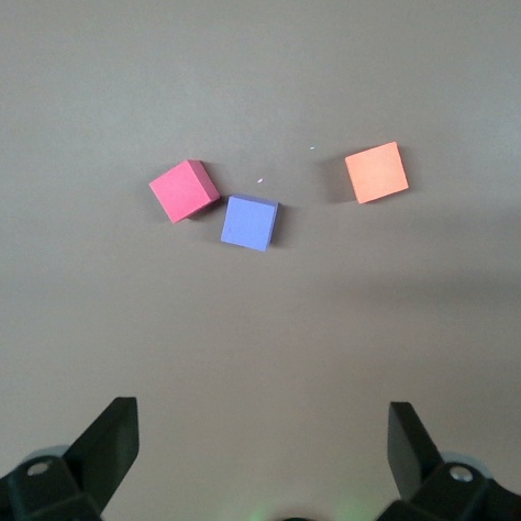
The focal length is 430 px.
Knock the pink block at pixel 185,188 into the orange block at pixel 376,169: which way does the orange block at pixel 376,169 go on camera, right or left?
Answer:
right
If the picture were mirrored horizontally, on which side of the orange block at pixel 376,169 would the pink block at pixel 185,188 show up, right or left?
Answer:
right
